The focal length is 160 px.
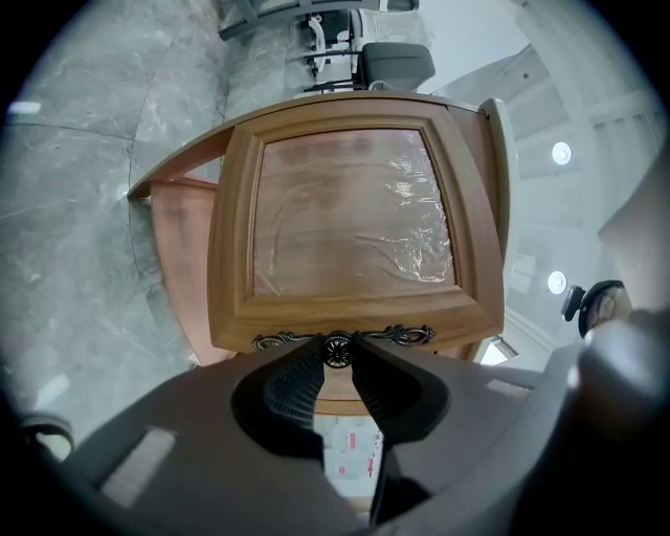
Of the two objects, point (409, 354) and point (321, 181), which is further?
point (321, 181)

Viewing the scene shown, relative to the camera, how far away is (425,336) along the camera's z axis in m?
0.109

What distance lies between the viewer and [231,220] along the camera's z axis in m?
0.137

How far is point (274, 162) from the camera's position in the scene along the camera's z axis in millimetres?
142

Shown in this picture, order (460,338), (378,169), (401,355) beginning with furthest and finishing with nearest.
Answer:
(378,169) → (460,338) → (401,355)

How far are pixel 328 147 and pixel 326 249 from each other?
107 millimetres

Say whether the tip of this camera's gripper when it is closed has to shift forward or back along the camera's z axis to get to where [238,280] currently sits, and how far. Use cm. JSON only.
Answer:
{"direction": "forward", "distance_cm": 2.3}

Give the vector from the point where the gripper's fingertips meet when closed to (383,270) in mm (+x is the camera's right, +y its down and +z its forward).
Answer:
(30, -49, 17)

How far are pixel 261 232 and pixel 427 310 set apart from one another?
0.160 m

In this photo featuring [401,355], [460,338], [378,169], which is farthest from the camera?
[378,169]

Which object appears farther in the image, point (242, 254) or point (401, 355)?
point (242, 254)

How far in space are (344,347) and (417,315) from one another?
0.063 metres

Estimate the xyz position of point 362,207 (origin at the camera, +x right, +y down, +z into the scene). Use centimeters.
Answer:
(2.2, -5.0, 13.2)

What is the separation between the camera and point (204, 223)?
38.2 cm

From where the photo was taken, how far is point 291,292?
0.434 feet

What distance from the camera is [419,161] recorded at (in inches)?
5.22

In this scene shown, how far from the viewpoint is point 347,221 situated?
132 millimetres

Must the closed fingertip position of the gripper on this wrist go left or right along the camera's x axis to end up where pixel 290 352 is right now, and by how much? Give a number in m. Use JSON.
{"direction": "left", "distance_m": 0.033}

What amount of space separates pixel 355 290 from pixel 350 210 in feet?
0.223

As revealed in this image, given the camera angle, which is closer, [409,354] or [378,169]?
[409,354]

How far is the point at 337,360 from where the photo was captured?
3.77 inches

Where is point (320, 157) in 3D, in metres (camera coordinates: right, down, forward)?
(-0.016, -0.106, 0.138)

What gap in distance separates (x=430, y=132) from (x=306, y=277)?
202 mm

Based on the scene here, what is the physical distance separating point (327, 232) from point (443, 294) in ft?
0.368

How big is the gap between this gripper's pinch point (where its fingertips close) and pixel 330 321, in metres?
0.019

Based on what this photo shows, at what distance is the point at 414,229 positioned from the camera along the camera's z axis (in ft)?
0.422

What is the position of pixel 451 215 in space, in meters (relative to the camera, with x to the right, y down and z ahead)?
(0.107, -0.046, 0.125)
